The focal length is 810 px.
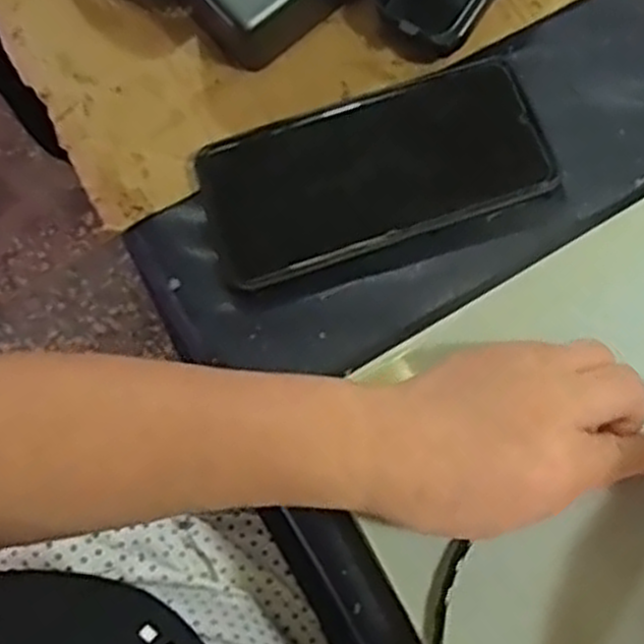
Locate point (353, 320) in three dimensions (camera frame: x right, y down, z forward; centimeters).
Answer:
(1.5, -0.2, 37.8)

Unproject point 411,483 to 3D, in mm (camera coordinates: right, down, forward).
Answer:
(31, 54, 286)

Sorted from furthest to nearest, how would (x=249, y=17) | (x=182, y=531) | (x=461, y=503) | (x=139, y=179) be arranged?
(x=182, y=531), (x=139, y=179), (x=249, y=17), (x=461, y=503)

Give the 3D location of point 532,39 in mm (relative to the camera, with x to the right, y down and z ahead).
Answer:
(111, -149, 406)

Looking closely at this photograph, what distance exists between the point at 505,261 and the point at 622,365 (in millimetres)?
88

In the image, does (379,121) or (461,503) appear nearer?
(461,503)

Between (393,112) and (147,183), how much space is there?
0.414 feet

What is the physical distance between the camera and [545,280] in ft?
1.154

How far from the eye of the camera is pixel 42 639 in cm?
26.5

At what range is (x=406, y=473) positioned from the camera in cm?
28.7

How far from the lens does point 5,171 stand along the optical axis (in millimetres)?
1313

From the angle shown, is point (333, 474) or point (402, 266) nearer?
point (333, 474)

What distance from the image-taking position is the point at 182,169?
0.404 metres

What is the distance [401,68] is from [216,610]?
0.291 metres

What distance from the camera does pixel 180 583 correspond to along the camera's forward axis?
461mm

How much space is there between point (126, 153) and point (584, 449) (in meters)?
0.259

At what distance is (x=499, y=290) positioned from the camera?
0.353 m

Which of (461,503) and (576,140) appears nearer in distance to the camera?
(461,503)

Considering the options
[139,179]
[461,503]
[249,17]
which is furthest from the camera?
[139,179]

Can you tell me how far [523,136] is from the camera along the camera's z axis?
14.93 inches

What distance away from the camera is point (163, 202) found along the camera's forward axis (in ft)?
1.323

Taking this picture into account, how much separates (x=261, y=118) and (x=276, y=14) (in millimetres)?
51

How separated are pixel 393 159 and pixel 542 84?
3.54 inches
